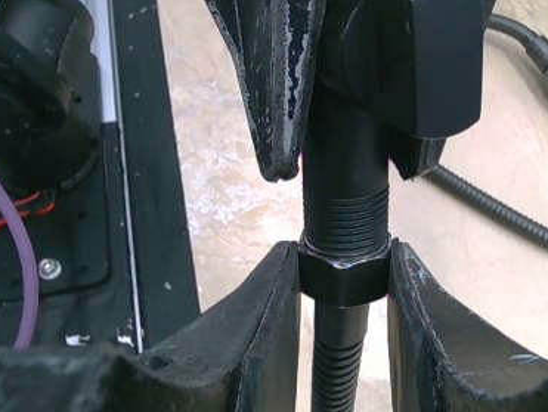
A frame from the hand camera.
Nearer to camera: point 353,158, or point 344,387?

point 353,158

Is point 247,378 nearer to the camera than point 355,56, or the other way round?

point 247,378

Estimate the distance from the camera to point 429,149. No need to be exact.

119 mm

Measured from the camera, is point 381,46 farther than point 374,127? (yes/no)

no

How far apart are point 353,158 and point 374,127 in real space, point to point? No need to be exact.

8 mm

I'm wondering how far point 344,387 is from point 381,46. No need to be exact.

96 mm

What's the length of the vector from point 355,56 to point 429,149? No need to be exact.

31 mm

